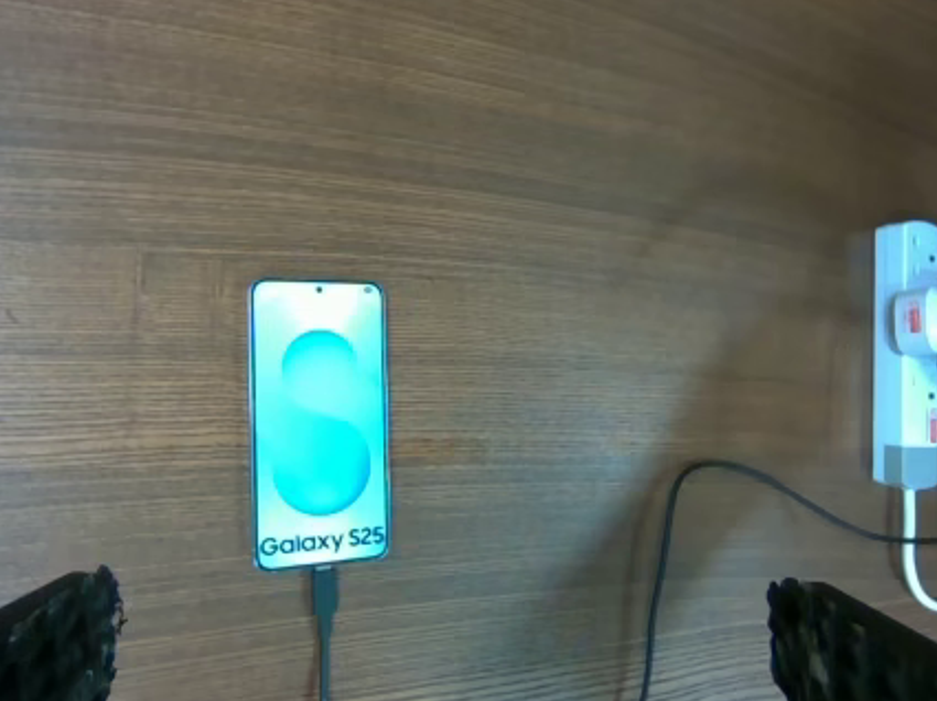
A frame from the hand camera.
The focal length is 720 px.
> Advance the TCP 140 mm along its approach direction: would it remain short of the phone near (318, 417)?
yes
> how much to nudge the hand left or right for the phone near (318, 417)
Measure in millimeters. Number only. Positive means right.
-70
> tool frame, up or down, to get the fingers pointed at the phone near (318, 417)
down
